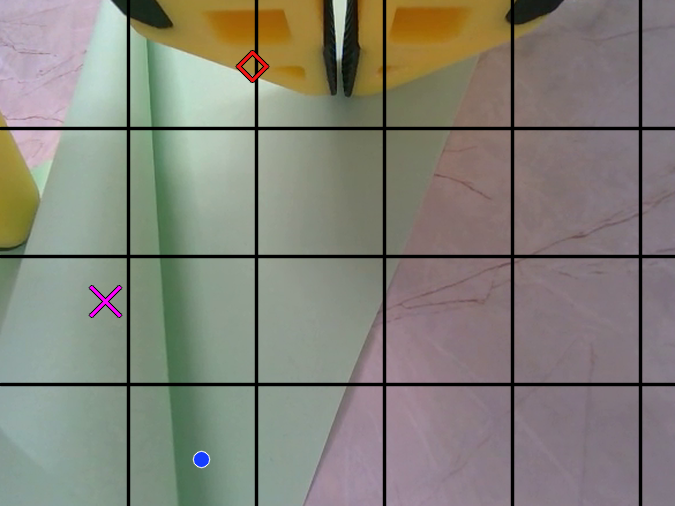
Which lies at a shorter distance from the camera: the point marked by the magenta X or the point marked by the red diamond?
the point marked by the red diamond
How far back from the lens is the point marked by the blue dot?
77 mm
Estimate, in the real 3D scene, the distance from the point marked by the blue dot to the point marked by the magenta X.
41 mm
